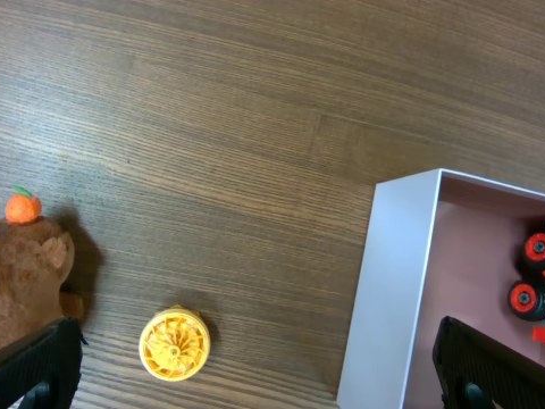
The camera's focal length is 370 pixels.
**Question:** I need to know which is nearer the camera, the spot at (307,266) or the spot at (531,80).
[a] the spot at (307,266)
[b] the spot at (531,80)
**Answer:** [a]

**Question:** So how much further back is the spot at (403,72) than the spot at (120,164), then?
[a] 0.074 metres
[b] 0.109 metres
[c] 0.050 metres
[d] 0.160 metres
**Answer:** [c]

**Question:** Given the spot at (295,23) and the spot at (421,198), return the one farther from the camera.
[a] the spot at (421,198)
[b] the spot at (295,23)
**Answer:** [b]

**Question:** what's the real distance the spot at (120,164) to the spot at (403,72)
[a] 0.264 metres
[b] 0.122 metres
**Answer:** [a]

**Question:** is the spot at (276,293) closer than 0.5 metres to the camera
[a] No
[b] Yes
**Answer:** [b]

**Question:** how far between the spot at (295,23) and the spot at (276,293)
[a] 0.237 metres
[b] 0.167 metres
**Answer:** [a]

